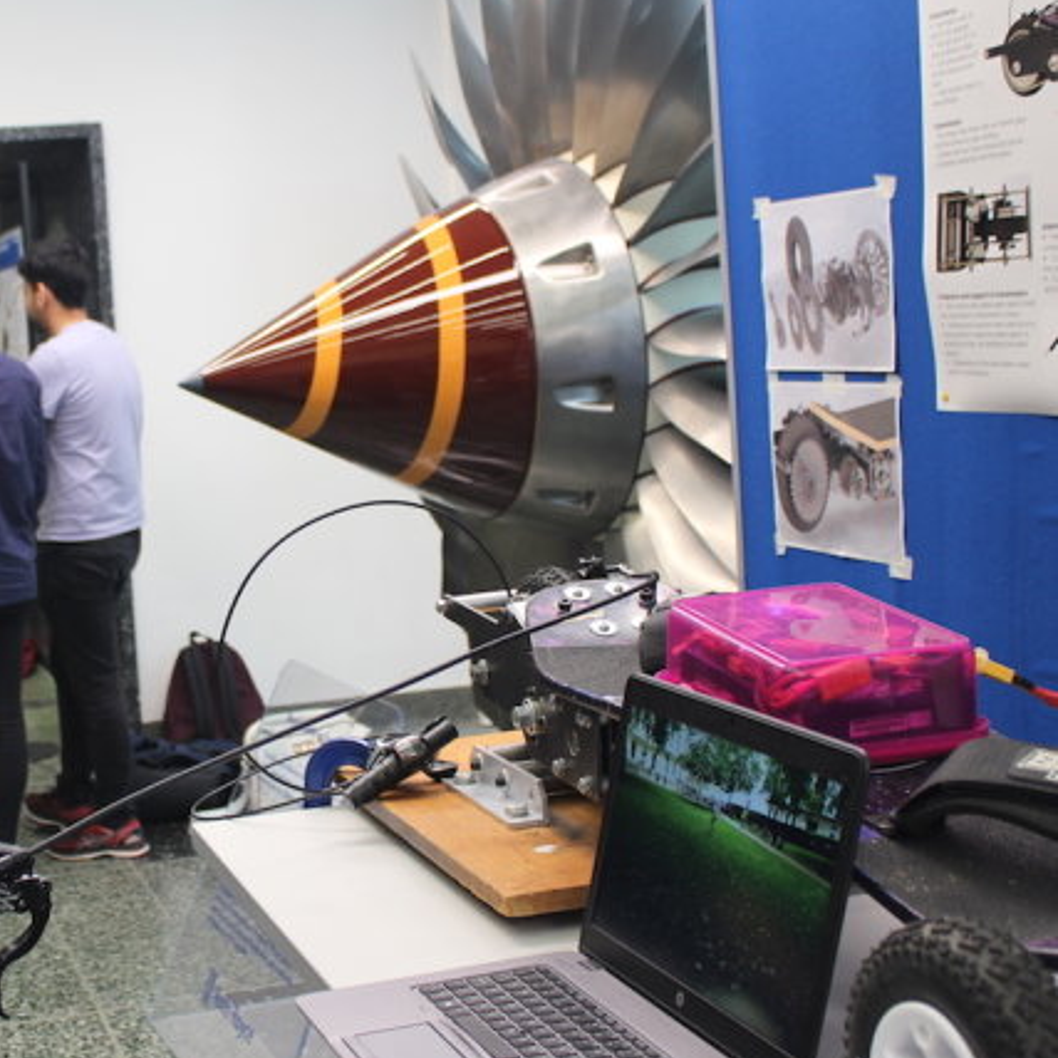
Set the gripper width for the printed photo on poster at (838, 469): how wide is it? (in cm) Probably around 14.5 cm.
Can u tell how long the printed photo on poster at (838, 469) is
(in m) around 0.208 m
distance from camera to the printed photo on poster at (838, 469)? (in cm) I'd say 274.9 cm.
